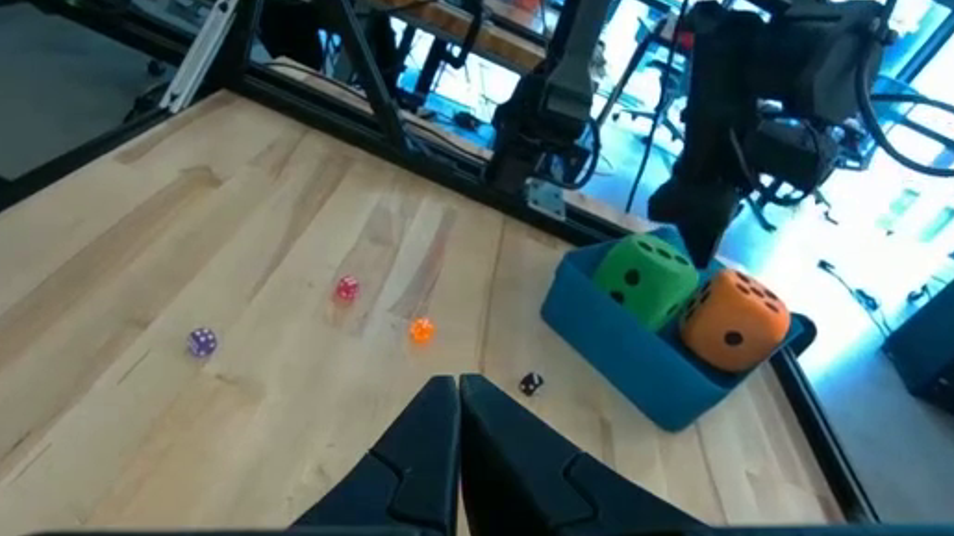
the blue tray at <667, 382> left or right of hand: right
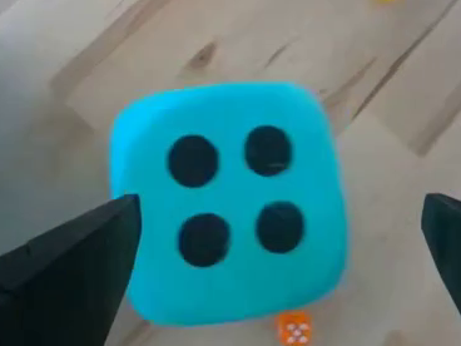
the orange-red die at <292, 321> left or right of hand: right
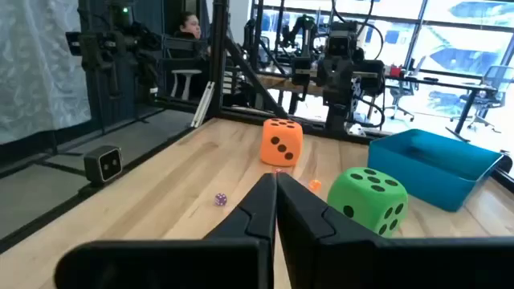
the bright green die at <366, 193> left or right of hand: right
